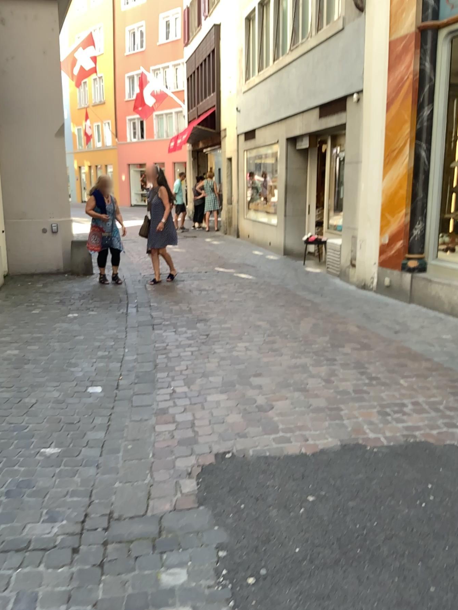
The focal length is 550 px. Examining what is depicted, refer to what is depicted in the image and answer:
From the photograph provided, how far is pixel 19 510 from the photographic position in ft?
7.77

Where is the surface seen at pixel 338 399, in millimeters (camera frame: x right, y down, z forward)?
(700, 607, 3536)

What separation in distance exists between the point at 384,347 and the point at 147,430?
7.74 feet

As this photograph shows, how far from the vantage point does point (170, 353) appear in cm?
455

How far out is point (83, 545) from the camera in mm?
2155

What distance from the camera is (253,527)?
223cm

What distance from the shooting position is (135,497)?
8.13 ft

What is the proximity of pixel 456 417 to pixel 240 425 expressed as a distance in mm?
1285

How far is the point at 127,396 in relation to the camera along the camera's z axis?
12.0ft

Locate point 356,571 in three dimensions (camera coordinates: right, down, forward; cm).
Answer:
(45, 95, 197)

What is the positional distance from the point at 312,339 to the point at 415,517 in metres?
2.67

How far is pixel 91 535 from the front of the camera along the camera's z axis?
7.27 feet

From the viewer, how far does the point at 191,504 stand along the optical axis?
2406mm

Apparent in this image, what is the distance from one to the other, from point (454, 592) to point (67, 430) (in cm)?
212

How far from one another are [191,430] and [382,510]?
118cm

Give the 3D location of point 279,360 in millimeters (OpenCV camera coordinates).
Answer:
(392, 438, 4315)

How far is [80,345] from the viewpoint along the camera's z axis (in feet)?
15.6

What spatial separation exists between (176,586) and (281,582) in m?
0.37
